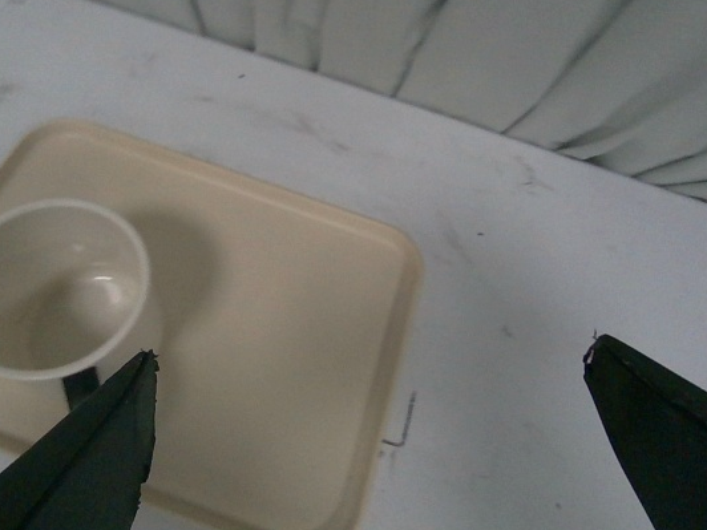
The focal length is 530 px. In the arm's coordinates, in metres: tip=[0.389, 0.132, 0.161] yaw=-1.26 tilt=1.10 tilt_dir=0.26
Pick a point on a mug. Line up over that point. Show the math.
Mug: at (45, 290)
Where the gripper would land: (269, 501)
Gap right in the picture: about -0.146 m
Gap up in the picture: about 0.113 m
Picture right, in the arm's axes = (cos(yaw), sin(yaw)) = (cos(-1.26), sin(-1.26)) = (0.306, -0.952)
Picture up, in the arm's axes = (-sin(yaw), cos(yaw)) = (0.952, 0.306)
Move = gap right * picture right + gap up * picture up = -0.146 * (0.306, -0.952) + 0.113 * (0.952, 0.306) = (0.063, 0.174) m
New position = tip + move = (0.389, 0.132) + (0.063, 0.174) = (0.452, 0.306) m
Length of the move = sqrt(0.063^2 + 0.174^2) = 0.185 m
Lined up already (within 0.02 m)? 0.185 >= 0.02, so no
